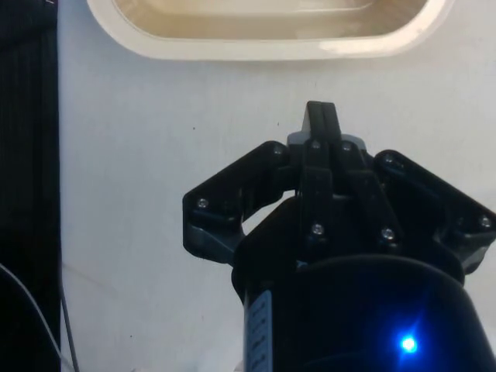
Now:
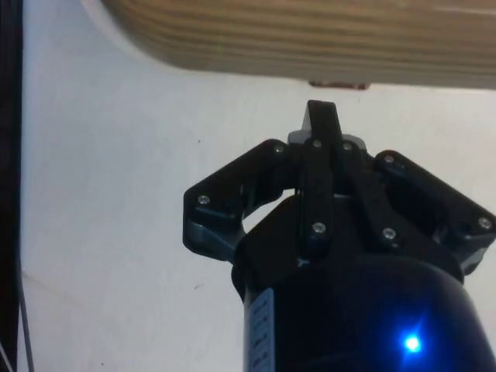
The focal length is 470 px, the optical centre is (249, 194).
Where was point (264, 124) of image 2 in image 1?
[243, 111]
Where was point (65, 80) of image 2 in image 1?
[89, 88]
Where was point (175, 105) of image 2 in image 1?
[172, 101]
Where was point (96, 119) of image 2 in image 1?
[114, 117]
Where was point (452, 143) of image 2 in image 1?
[398, 117]
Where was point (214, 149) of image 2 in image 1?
[206, 135]
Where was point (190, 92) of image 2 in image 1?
[183, 90]
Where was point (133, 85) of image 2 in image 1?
[140, 88]
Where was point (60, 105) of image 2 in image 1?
[86, 108]
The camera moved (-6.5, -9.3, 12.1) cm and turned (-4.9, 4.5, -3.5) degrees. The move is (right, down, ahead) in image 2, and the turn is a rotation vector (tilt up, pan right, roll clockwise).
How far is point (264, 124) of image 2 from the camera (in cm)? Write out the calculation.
Match in image 1: (243, 111)
Lens distortion: small
Corrected for the turn = (243, 111) rotated by (4.9, -4.5, 3.5) degrees = (212, 67)
Parallax in y = 67 - 124 = -57 px
Pixels from centre = 67 - 194 = -127 px
Depth = (focal length · move down - pixels from centre · move ahead) / parallax = (470 · (-9.3) - (-127) · 12.1) / (-57) = (-4371 - (-1536.7)) / (-57) = -2834.3 / (-57) = 49.7 cm
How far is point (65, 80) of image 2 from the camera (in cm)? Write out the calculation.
Match in image 1: (89, 88)
Lens distortion: small
Corrected for the turn = (89, 88) rotated by (4.9, -4.5, 3.5) degrees = (51, 29)
Parallax in y = 29 - 80 = -51 px
Pixels from centre = 29 - 194 = -165 px
Depth = (focal length · move down - pixels from centre · move ahead) / parallax = (470 · (-9.3) - (-165) · 12.1) / (-51) = (-4371 - (-1996.5)) / (-51) = -2374.5 / (-51) = 46.6 cm
